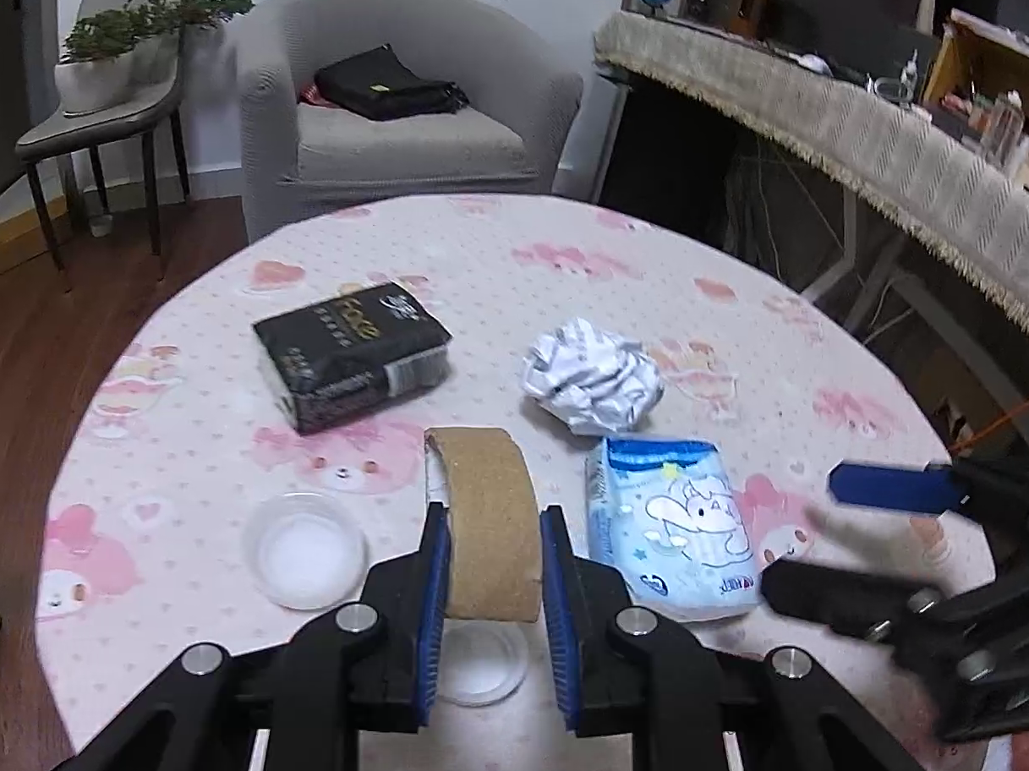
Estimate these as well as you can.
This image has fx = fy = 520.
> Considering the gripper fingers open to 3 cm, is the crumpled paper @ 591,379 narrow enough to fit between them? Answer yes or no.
no
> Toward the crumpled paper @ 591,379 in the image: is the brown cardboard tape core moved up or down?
up
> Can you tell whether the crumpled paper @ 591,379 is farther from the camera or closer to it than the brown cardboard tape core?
farther
